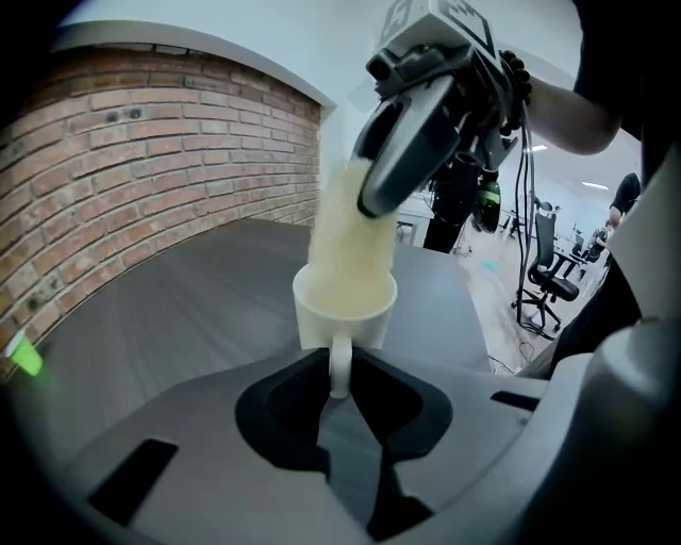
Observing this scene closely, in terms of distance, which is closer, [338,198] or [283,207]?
[338,198]

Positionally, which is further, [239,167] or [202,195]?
[239,167]

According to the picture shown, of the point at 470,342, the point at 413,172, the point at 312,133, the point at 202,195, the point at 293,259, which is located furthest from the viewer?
the point at 312,133

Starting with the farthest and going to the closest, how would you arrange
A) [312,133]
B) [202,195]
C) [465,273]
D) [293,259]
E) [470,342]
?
[465,273] → [312,133] → [202,195] → [293,259] → [470,342]

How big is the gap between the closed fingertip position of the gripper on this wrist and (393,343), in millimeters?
102

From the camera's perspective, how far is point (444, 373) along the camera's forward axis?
148mm

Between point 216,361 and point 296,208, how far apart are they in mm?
1059

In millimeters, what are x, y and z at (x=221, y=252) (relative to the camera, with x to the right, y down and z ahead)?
(-323, -55, 380)

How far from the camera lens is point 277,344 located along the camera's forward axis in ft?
0.587

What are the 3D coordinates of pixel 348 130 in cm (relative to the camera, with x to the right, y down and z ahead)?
(5.8, -106.3, 97.2)

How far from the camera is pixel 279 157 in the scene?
0.764 meters

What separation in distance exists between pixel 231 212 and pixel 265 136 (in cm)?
43.5

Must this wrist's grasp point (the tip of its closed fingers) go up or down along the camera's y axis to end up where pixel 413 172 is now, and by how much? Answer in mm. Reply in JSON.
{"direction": "up", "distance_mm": 108}

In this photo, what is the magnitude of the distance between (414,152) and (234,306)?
283 millimetres

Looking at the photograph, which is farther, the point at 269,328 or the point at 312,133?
the point at 312,133

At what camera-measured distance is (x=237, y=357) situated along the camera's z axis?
0.516 feet

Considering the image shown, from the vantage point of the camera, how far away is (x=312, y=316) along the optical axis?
114 mm

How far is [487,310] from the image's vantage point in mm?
1380

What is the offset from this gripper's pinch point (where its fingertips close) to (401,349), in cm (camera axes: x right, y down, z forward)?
(6.6, 4.0, 6.9)

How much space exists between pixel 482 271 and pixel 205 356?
306.6cm

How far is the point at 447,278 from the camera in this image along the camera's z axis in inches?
12.54

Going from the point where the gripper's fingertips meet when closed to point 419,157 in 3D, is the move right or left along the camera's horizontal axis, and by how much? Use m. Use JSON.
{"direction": "right", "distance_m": 0.035}

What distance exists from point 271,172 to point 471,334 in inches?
40.32

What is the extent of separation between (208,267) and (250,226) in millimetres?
324

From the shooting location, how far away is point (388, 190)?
0.270 feet

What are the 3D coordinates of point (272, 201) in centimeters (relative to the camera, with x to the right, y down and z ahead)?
(-38.4, -40.4, 83.3)

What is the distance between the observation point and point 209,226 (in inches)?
21.32
